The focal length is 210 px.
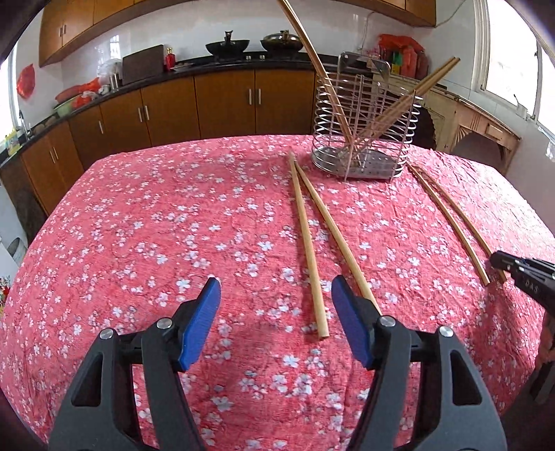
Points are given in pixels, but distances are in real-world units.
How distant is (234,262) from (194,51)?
6.244ft

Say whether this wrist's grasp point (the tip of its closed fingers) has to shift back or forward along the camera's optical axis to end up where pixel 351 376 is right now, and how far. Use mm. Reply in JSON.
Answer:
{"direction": "back", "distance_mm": 26}

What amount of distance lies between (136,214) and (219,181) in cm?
11.0

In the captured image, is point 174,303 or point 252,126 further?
point 252,126

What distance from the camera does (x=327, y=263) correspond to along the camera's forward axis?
0.562 ft

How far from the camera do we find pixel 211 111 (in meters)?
1.172

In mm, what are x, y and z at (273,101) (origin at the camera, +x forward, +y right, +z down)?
(1183, -25, -777)

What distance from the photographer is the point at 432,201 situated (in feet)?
0.808

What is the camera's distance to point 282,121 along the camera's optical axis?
4.227 ft

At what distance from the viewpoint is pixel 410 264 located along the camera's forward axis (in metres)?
0.169

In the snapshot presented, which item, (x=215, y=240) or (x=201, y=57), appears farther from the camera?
(x=201, y=57)

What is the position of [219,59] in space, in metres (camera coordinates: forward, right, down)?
(1.133, -0.409, -1.171)

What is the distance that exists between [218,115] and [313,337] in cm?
138.3

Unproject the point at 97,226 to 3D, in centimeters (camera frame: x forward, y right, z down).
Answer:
(19.3, -21.8, 0.1)

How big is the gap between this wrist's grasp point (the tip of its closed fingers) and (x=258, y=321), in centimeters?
3.2

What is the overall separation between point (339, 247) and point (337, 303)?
84mm

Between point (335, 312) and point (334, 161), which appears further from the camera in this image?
point (334, 161)

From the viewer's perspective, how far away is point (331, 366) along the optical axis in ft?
0.362

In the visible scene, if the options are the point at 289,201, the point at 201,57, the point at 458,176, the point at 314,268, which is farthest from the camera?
the point at 201,57

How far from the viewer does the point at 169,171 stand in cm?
27.9

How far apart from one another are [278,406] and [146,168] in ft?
1.144

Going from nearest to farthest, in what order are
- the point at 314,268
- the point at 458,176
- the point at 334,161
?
the point at 314,268 < the point at 334,161 < the point at 458,176

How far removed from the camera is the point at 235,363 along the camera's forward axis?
111 millimetres

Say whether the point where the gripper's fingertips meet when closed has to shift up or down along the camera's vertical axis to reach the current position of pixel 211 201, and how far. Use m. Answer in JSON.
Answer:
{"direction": "up", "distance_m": 0.062}

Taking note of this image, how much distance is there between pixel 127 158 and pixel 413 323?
48.1 centimetres

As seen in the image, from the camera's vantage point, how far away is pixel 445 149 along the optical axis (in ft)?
2.103

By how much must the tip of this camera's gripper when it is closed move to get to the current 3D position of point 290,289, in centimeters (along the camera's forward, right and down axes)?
(2.3, 1.0, 1.2)
